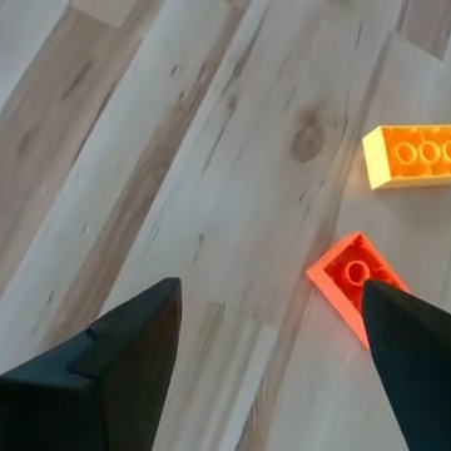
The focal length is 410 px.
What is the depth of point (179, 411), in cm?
19.8
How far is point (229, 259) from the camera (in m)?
0.217
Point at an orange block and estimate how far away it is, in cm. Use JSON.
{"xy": [352, 263], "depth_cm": 20.9}
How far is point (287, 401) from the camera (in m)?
0.211
